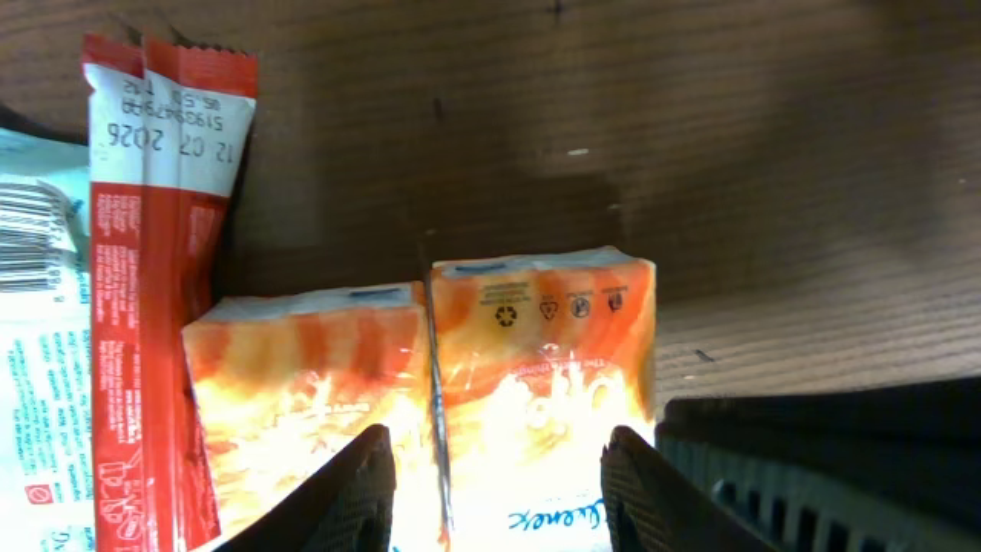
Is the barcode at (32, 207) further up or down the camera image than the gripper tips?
up
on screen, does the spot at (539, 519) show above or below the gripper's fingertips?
below
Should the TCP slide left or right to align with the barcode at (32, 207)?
left
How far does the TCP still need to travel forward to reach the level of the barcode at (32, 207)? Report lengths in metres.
around 0.027 metres
